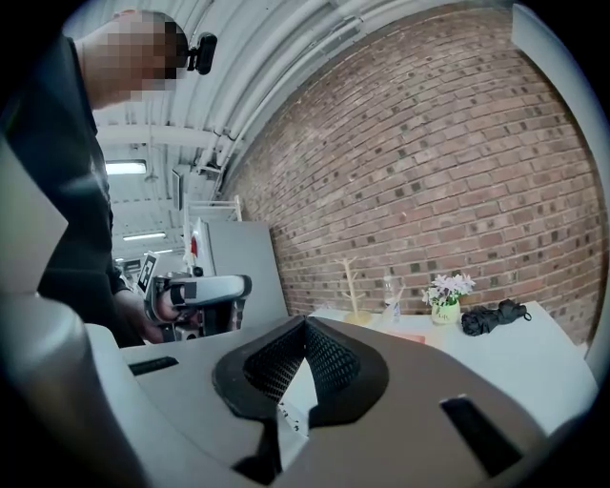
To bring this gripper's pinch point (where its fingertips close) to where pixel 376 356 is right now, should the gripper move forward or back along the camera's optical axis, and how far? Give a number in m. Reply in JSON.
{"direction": "back", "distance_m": 0.056}

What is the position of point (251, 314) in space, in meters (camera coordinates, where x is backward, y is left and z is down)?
(-0.934, 0.387, 0.503)

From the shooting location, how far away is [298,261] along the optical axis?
1096mm

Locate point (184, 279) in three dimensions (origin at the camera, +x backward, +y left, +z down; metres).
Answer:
(-0.139, 0.144, 0.043)

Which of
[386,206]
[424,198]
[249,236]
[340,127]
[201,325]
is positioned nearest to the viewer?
[201,325]

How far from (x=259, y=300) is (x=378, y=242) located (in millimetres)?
896

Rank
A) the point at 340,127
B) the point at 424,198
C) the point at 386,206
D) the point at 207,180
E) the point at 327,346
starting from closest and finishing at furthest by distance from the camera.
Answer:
1. the point at 327,346
2. the point at 424,198
3. the point at 386,206
4. the point at 340,127
5. the point at 207,180

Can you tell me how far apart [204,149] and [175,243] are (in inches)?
145.54

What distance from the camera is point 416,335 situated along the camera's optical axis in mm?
417

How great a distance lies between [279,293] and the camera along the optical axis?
3.769 feet

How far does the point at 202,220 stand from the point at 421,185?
1236 millimetres

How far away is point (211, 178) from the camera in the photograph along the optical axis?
1847 mm

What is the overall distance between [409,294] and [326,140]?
1000mm

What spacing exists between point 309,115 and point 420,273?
123.0cm

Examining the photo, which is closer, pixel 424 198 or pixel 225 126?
pixel 424 198

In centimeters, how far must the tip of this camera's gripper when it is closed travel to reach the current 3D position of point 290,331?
2.4

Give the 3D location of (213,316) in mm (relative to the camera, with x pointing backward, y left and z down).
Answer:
(-165, 125, 100)

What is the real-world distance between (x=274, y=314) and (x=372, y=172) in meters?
1.177

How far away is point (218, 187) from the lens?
2076 mm

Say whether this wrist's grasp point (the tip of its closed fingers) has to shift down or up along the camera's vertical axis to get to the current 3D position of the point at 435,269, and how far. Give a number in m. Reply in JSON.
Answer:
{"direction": "down", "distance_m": 0.059}

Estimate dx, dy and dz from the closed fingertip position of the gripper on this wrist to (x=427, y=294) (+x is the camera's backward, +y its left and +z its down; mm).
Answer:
(-358, -507, 152)

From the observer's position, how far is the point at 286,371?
0.074 meters

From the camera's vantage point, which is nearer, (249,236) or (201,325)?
(201,325)

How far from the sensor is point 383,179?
61.8 cm

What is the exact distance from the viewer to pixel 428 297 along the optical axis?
45.6cm

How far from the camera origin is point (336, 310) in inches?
34.39

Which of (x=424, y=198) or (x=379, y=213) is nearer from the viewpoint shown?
(x=424, y=198)
